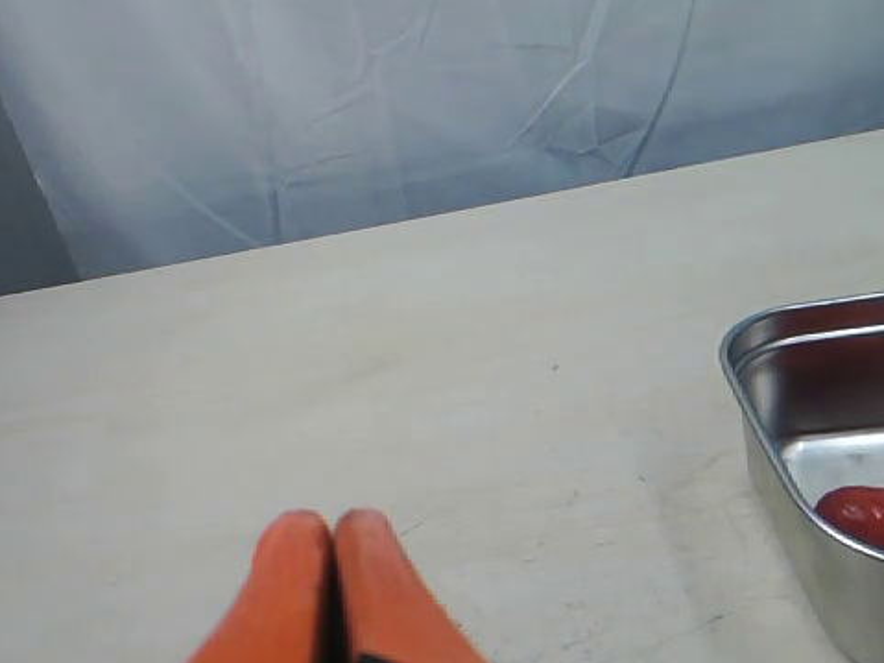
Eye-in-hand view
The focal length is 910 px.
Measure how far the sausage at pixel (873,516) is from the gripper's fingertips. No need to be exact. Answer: 29 cm.
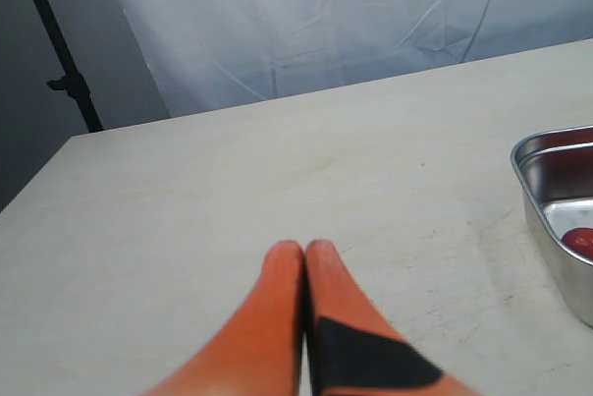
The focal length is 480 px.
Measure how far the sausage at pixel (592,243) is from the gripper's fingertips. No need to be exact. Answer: 29 cm.
